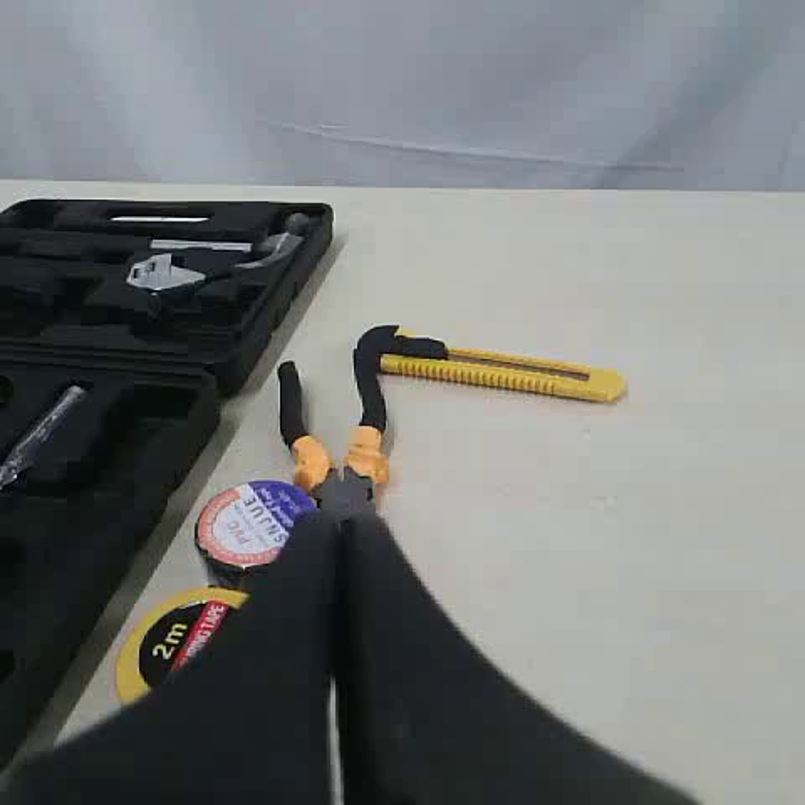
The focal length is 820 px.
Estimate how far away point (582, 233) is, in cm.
56.8
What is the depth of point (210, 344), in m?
0.480
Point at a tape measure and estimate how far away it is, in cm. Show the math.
Location: (178, 629)
Opposite edges: (116, 681), (227, 588)
Size in pixels = √((227 − 116)² + (681 − 588)²) = 145 px
True size ≈ 5.0 cm
Distance = focal length × true size / size in pixels = 820 × 5.0 / 145 = 28.3 cm
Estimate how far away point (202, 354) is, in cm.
44.2
